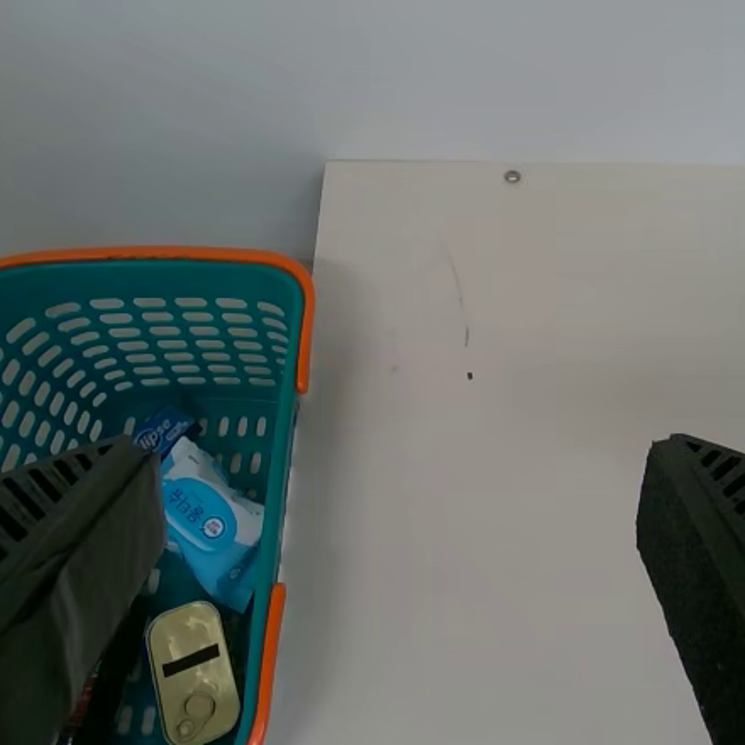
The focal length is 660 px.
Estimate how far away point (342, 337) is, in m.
0.515
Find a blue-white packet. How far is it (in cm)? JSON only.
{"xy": [215, 525], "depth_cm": 53.0}
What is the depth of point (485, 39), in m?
0.499
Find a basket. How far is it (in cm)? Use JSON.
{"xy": [38, 356], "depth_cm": 53.4}
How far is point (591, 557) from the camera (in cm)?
44.0
